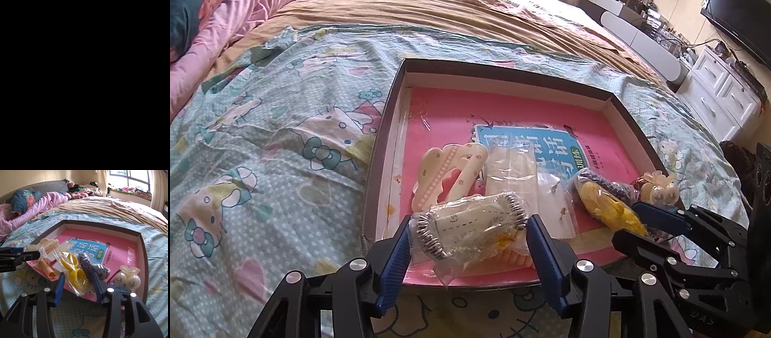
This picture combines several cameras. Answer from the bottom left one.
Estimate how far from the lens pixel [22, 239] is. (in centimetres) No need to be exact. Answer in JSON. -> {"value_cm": 30}
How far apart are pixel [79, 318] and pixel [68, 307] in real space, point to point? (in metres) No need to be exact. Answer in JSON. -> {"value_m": 0.03}
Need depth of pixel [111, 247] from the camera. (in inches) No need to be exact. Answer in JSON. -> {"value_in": 8}
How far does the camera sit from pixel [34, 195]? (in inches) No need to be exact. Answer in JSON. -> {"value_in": 19}
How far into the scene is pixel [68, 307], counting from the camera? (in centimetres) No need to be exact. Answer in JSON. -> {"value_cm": 11}
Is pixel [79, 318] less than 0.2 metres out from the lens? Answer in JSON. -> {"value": true}
